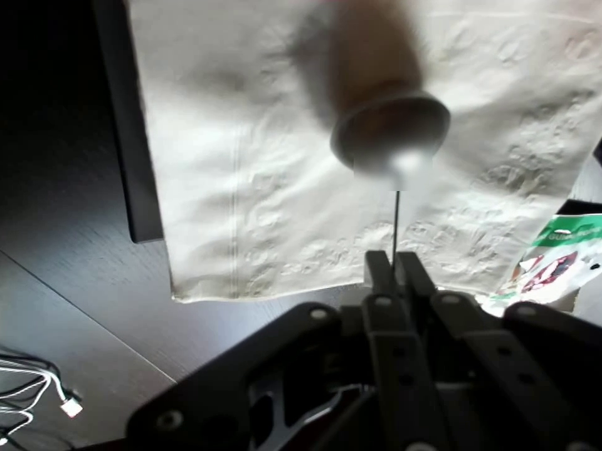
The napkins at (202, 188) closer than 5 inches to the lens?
no
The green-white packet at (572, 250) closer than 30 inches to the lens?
yes
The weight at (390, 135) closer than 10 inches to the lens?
yes
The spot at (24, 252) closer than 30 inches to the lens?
yes
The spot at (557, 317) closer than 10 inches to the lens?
yes
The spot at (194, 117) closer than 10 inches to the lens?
yes
